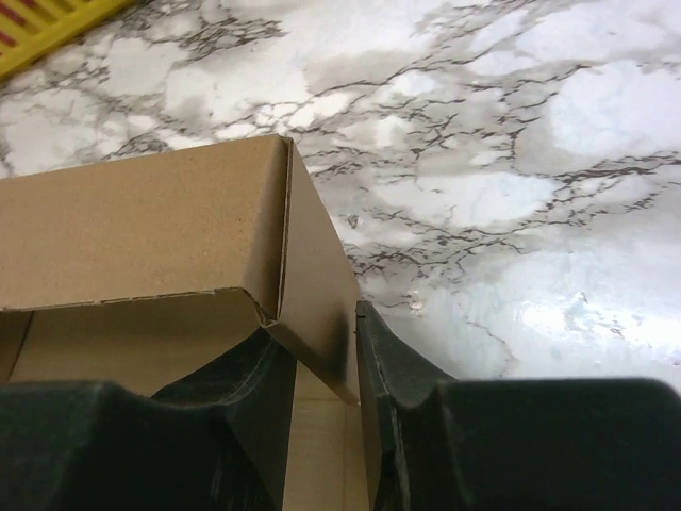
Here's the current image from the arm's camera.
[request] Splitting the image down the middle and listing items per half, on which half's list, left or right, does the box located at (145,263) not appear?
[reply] Right.
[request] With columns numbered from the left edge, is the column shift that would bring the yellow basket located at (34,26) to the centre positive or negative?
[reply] Positive.
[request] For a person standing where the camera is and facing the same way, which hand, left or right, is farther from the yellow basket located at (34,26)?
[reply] Right.
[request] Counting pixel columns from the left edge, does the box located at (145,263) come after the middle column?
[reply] No.
